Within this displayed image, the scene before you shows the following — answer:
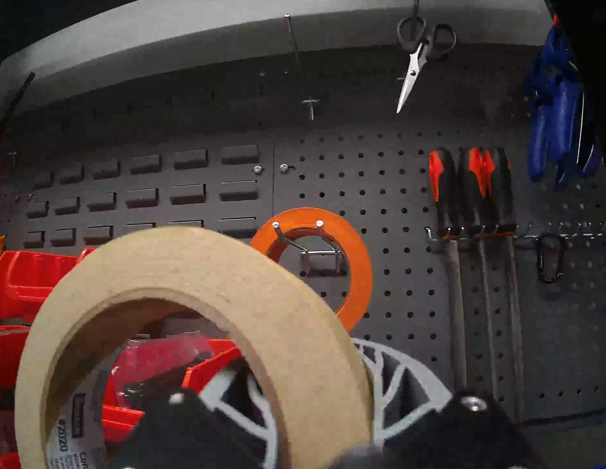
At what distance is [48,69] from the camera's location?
0.726 metres

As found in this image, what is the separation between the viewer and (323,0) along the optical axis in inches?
23.57

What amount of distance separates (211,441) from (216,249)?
0.137 feet

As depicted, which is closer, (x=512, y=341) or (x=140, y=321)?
(x=140, y=321)

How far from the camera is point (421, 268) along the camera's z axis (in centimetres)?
35.9

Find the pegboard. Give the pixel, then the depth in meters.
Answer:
(399, 185), 0.384 meters

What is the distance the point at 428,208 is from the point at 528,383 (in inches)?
9.25

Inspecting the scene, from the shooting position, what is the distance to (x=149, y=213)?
44.2 cm

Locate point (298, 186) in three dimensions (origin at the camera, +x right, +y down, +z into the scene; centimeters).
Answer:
(-0.7, -6.3, 40.9)

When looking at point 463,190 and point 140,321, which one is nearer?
point 140,321

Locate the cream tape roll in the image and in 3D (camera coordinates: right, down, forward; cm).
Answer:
(192,257), at (-2.6, 0.5, 7.5)

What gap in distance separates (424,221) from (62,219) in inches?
21.08

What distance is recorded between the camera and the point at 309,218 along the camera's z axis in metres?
0.272

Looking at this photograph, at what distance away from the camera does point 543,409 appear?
0.974 feet

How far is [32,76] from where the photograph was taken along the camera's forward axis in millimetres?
464

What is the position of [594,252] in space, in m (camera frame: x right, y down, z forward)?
(0.353, 0.018, 0.320)

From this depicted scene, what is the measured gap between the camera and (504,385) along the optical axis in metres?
0.309

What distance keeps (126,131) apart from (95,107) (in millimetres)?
98

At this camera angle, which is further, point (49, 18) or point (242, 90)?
point (49, 18)

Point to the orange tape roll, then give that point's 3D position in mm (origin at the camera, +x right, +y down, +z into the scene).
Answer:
(359, 261), at (46, 22, 258)
